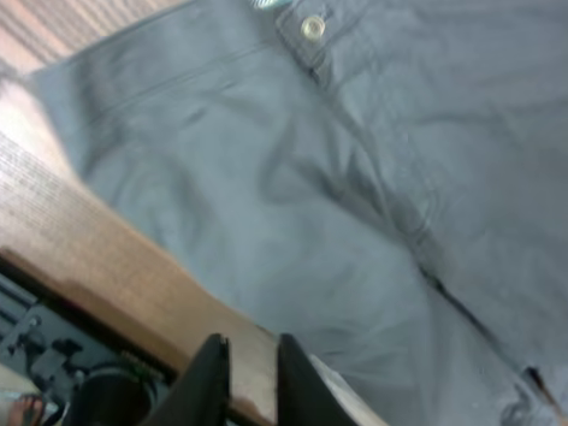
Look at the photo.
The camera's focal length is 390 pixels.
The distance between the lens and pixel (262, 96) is 11.1 in.
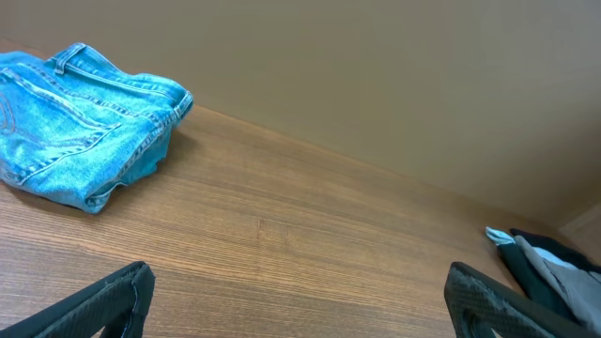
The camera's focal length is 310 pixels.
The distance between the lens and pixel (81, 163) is 10.9 in.
